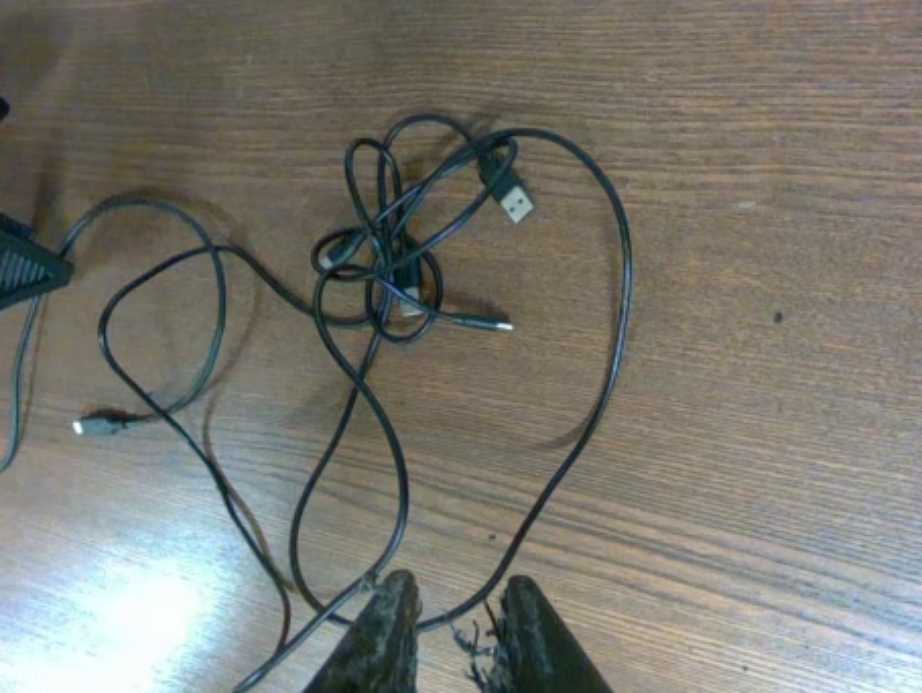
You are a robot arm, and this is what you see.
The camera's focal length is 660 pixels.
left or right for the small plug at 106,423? Left.
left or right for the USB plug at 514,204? Right.
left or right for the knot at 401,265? Left.
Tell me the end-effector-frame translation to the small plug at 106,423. Left 22.3 cm; down 13.0 cm; forward 27.9 cm.
